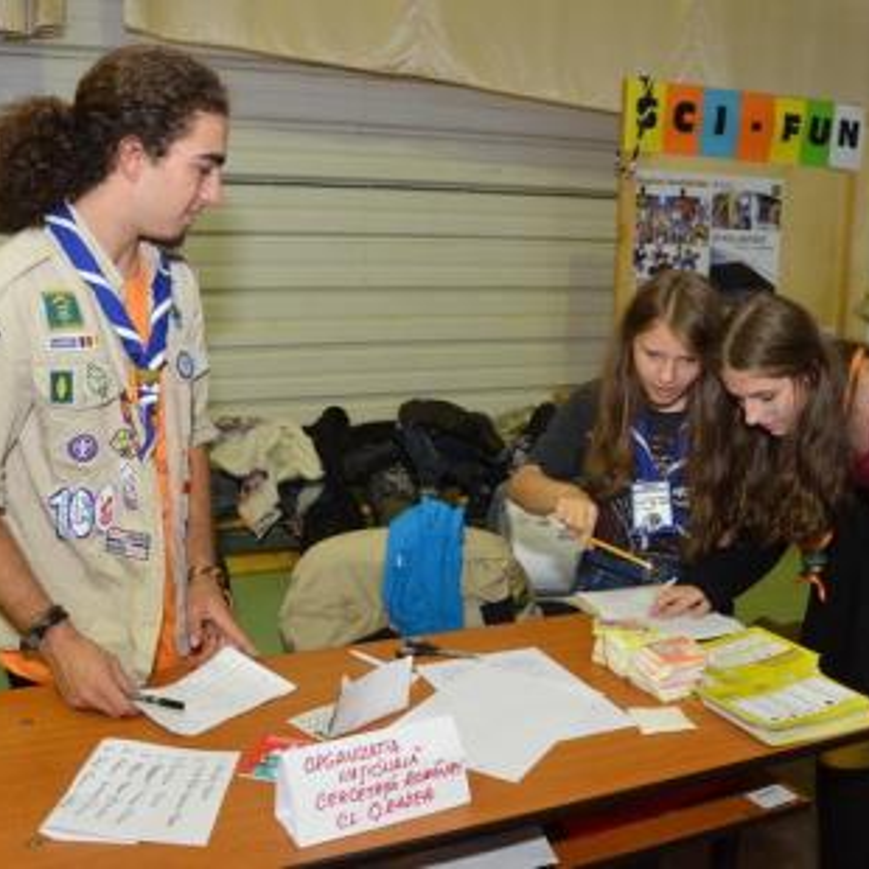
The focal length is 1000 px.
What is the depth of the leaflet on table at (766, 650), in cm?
171.9
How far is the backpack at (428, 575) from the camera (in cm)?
254.7
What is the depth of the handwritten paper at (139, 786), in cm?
130.8
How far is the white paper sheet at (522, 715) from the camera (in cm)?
157.3
